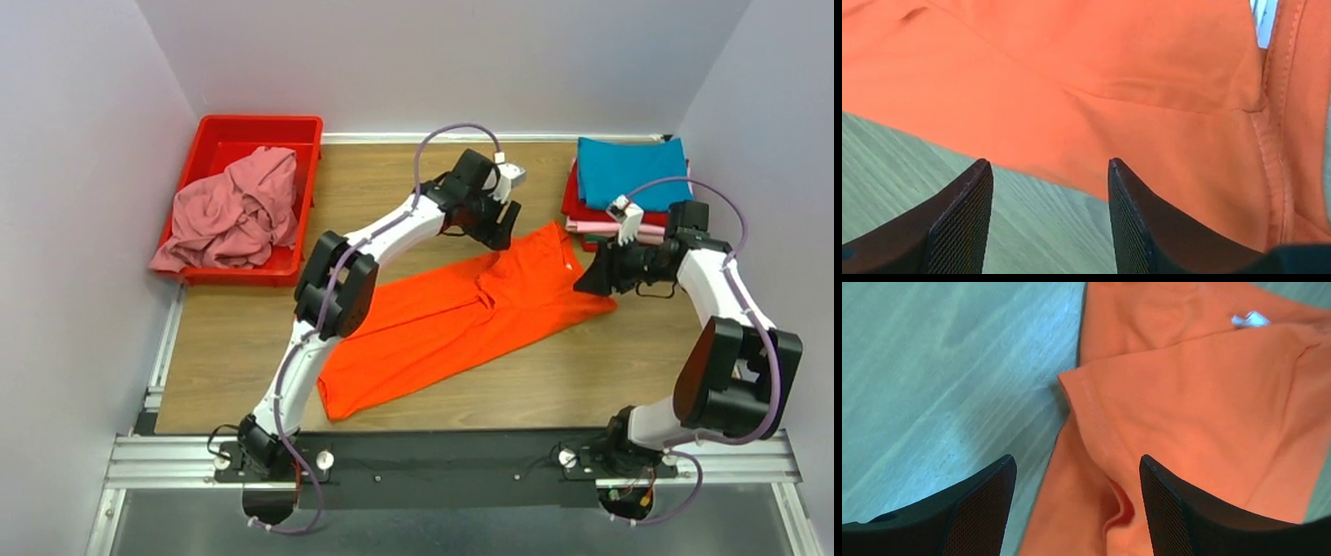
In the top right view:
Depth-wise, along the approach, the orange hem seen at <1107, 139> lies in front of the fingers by 5.9 cm.
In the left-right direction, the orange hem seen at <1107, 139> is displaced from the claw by 2.8 cm right.
